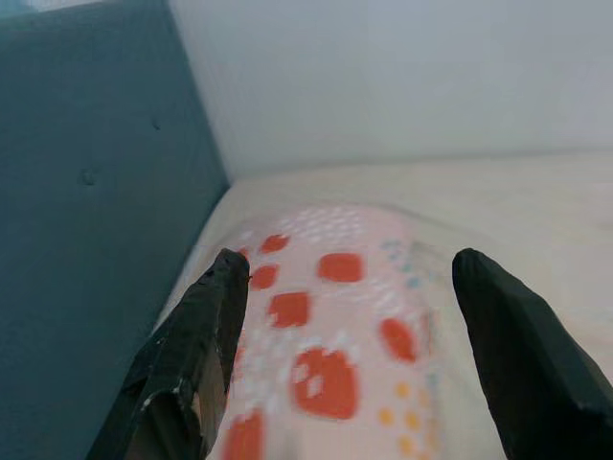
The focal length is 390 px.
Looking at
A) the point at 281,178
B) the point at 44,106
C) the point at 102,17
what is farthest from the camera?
the point at 281,178

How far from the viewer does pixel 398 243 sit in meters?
0.584

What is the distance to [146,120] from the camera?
705 millimetres

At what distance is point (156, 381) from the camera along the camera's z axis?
63mm

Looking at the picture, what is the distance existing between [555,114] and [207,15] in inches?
31.18

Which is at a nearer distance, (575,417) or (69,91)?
(575,417)

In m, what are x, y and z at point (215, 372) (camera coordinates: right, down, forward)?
(-0.019, 0.028, 0.077)

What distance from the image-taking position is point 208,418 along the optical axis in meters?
0.073

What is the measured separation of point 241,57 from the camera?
0.876 metres

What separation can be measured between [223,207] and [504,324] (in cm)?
88.8

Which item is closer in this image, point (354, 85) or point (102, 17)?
point (102, 17)

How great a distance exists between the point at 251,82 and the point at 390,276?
2.017 ft

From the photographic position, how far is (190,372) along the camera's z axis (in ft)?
0.217

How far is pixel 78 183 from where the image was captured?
535 millimetres

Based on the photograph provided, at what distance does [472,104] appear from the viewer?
0.887 metres

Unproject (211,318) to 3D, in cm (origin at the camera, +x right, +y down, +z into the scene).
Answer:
(-2.0, 1.8, 7.8)

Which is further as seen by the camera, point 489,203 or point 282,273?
point 489,203

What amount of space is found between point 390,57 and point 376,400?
724 millimetres

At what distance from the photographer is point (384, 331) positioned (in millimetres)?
425

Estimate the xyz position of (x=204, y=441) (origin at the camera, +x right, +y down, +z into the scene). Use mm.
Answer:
(-20, 38, 71)

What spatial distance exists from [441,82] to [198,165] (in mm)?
566

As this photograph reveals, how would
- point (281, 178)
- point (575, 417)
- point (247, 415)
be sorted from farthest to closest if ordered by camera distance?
point (281, 178)
point (247, 415)
point (575, 417)

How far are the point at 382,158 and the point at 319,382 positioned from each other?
707mm
